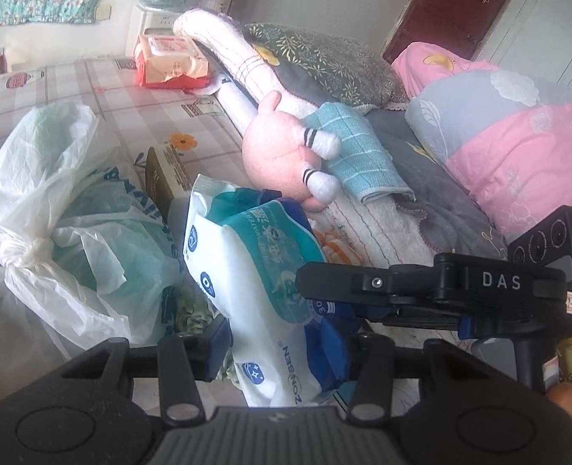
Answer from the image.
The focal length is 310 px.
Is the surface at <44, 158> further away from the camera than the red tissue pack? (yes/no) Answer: no
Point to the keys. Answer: not found
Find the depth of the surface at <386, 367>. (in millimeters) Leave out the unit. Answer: 76
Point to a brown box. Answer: <166, 175>
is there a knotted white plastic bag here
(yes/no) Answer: yes
